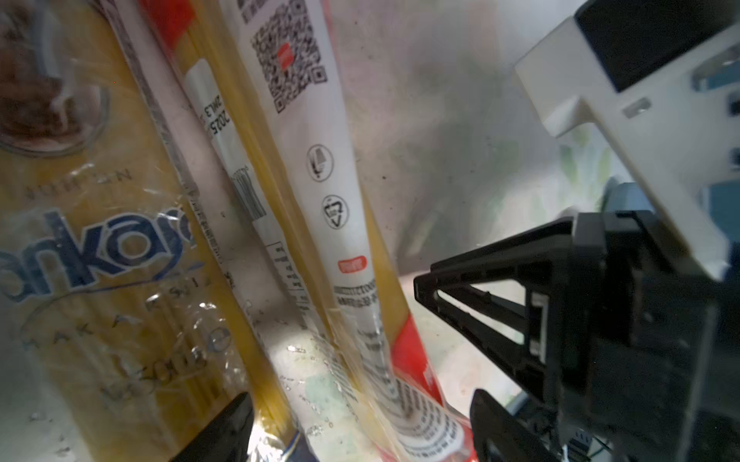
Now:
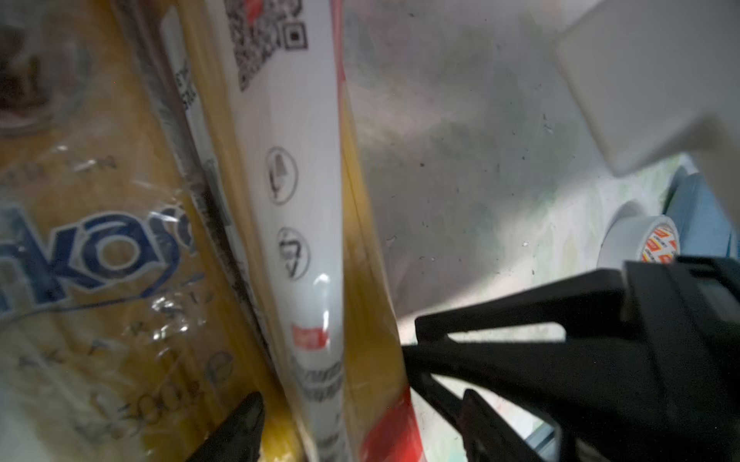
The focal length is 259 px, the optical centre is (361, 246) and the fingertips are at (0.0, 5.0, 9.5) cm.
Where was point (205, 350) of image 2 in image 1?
[206, 325]
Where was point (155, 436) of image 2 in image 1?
[167, 394]
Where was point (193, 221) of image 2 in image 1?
[192, 220]
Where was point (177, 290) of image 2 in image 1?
[182, 276]
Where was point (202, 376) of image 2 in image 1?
[205, 347]
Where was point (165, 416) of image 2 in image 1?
[175, 378]
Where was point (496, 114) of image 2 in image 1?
[447, 135]
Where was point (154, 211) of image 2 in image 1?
[161, 212]
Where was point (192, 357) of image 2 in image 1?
[196, 331]
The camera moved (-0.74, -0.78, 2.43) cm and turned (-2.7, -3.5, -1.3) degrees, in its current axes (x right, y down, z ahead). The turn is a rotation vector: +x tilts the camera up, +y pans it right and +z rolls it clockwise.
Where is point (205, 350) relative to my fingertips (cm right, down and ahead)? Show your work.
Same point in image 1: (206, 325)
Lens distortion: small
Corrected for the turn = (206, 325) rotated by (2.7, 3.5, 1.3) degrees = (227, 306)
Shift in y = 306 − 350 = -44 px
Pixels from centre = 306 − 246 = 60 px
Depth = (focal length × move down − pixels from centre × move ahead) ÷ shift = (259 × (-0.78) − 60 × 2.43) ÷ (-44) = (-202.02 − 145.8) ÷ (-44) = -347.82 ÷ (-44) = 7.9 cm
Right of the camera ≈ -4.8 cm
Down from the camera ≈ 2.9 cm
From the fingertips = (right, down, depth) − fingertips = (-4.8, 2.9, 7.9) − (0.0, 5.0, 9.5) = (-4.8, -2.1, -1.6) cm
Would closing now pinch that exact spot? no
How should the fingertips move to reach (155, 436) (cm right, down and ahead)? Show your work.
Same point in image 1: (167, 394)
Lens distortion: small
Corrected for the turn = (167, 394) rotated by (2.7, 3.5, 1.3) degrees = (192, 369)
Shift in y = 369 − 436 = -67 px
Pixels from centre = 369 − 246 = 123 px
Depth = (focal length × move down − pixels from centre × move ahead) ÷ shift = (259 × (-0.78) − 123 × 2.43) ÷ (-67) = (-202.02 − 298.89) ÷ (-67) = -500.91 ÷ (-67) = 7.5 cm
Right of the camera ≈ -6.0 cm
Down from the camera ≈ 5.1 cm
From the fingertips = (right, down, depth) − fingertips = (-6.0, 5.1, 7.5) − (0.0, 5.0, 9.5) = (-6.0, 0.1, -2.0) cm
Would closing now pinch that exact spot? no
